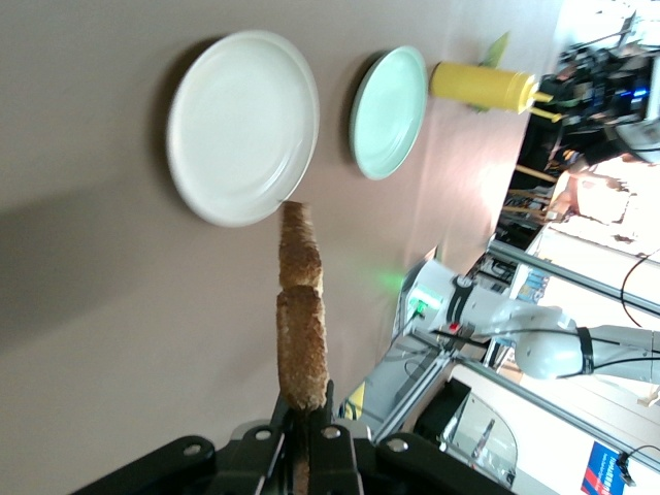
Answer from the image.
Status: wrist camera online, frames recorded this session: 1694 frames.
Relative to the camera, is the toast slice seen at x=301, y=318 nearer than the beige plate seen at x=243, y=126? Format: JSON
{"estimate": true}

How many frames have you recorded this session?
I have recorded 1694 frames this session.

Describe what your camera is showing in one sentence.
My gripper is holding a piece of browned bread over a table with a white plate, a pale green plate and a yellow squeeze bottle, with a white robot arm in the background.

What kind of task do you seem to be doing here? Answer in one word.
Food-preparation

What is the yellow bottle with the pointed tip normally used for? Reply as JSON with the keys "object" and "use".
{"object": "yellow squeeze bottle", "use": "dispensing sauces or condiments such as mustard"}

